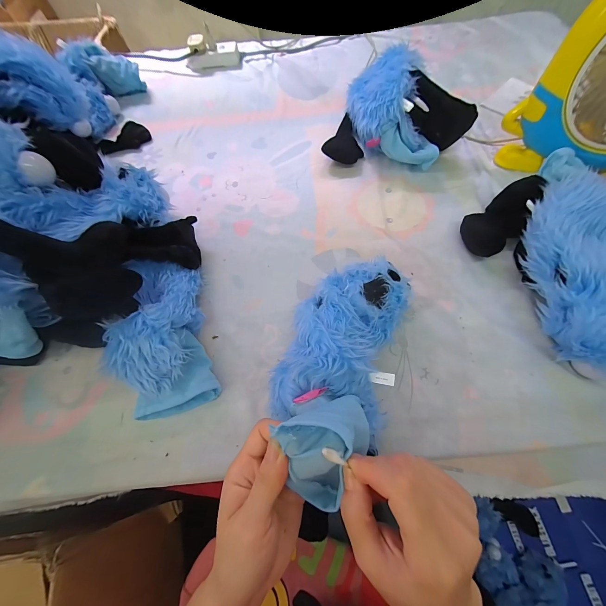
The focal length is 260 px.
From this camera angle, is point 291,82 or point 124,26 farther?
point 124,26

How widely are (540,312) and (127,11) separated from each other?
2310 millimetres

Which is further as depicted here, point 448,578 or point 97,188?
point 97,188

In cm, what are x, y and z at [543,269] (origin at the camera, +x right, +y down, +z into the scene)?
(27.7, -3.8, 29.8)

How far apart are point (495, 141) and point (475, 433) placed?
20.03 inches

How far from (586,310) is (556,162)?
0.757ft

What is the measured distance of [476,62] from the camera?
597 mm

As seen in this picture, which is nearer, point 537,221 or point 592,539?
point 537,221

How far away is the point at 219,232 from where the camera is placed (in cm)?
41.4

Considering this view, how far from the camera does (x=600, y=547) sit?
78.9cm

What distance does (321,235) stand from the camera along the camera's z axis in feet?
1.309

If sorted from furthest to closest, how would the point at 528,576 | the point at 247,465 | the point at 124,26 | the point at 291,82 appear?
the point at 124,26 → the point at 528,576 → the point at 291,82 → the point at 247,465

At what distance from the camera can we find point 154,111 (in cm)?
58.1

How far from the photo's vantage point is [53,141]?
293 millimetres

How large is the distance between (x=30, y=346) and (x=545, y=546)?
1361mm

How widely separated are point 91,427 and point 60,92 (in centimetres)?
54.4

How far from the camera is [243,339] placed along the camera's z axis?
1.087 ft

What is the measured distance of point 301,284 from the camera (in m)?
0.365

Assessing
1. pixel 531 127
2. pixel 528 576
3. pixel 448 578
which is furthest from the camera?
pixel 528 576

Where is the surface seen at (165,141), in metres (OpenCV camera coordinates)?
(-0.283, -0.332, 0.532)

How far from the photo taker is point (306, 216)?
0.418 meters

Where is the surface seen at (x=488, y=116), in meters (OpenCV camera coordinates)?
(0.363, -0.364, 0.505)

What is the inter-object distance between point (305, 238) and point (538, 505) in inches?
45.10
